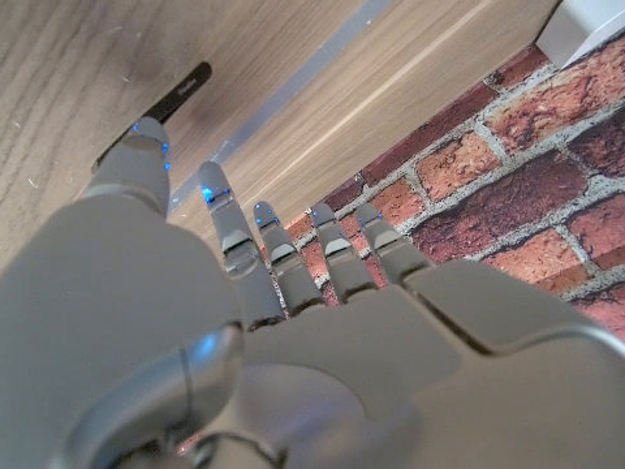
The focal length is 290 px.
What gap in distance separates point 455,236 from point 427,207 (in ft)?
0.152

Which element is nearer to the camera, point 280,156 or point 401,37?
point 401,37

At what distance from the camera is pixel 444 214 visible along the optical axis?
0.391 metres

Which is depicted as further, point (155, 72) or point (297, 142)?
point (297, 142)

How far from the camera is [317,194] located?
44.9 cm

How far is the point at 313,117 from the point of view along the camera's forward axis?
0.258 metres

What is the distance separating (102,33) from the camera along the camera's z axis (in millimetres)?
110

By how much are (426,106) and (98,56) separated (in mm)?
362

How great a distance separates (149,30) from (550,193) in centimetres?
40.5

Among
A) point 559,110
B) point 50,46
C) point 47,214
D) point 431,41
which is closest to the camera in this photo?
point 50,46

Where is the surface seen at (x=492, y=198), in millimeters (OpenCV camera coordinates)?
(207, -38, 374)

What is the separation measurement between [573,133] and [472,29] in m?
0.178

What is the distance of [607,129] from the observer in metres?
0.357

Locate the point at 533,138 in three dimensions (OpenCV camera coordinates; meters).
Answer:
(0.253, -0.102, 0.382)

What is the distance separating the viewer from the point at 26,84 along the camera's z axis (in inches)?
4.22

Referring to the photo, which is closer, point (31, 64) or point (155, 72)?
point (31, 64)

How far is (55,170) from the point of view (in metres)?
0.147

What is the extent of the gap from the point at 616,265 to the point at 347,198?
0.941ft

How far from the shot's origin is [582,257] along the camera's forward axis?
335mm

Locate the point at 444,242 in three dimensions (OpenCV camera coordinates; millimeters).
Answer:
(159, 10, 384)

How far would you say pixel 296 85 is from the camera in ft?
0.685

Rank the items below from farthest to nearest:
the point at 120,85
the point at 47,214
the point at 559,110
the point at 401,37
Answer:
the point at 559,110, the point at 401,37, the point at 47,214, the point at 120,85

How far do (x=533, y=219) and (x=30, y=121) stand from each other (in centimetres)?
44.0
